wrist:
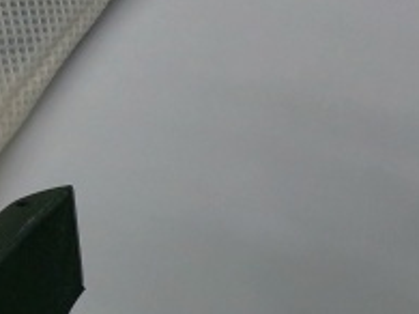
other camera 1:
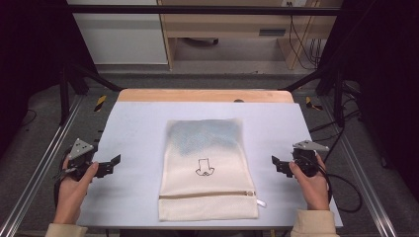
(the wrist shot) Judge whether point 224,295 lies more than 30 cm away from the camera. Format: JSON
{"answer": false}
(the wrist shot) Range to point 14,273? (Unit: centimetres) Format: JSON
{"answer_cm": 7.3}
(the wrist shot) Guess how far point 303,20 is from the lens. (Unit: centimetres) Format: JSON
{"answer_cm": 23.1}
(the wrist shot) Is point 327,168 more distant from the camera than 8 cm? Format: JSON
{"answer": true}
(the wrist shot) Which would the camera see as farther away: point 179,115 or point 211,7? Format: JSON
{"answer": "point 211,7"}
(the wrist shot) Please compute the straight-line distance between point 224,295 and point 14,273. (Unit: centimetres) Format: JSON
{"answer_cm": 9.7}
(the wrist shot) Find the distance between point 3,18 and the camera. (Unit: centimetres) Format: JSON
{"answer_cm": 20.1}
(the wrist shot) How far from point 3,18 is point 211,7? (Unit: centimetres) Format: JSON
{"answer_cm": 9.7}
